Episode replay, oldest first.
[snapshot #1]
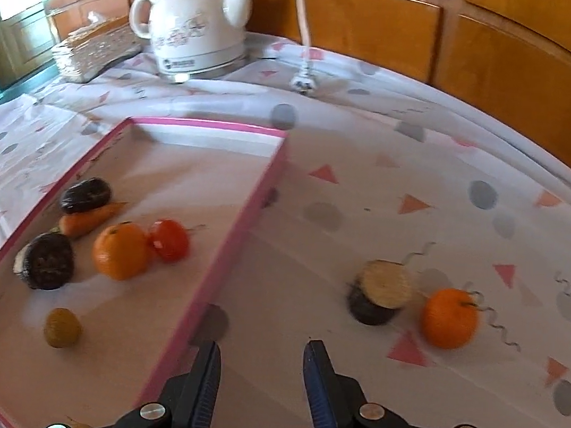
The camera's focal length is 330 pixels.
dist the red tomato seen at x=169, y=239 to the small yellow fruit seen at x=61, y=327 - 0.093 m
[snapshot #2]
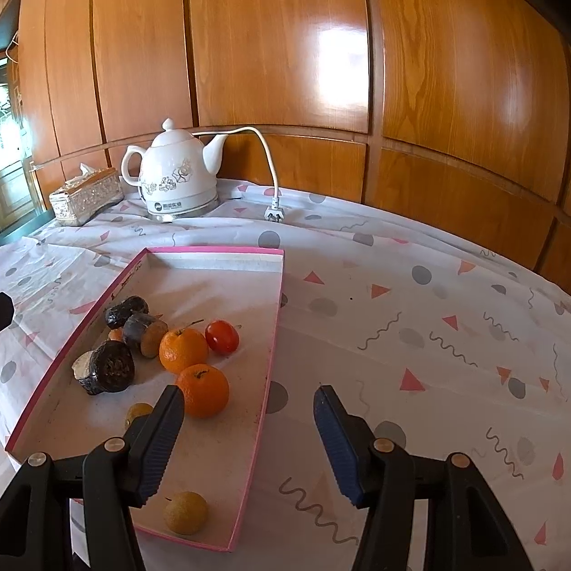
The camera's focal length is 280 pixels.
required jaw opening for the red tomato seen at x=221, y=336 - 0.027 m
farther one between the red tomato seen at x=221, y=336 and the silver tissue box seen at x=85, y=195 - The silver tissue box
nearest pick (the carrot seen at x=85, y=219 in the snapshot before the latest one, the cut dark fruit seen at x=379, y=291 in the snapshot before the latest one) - The cut dark fruit
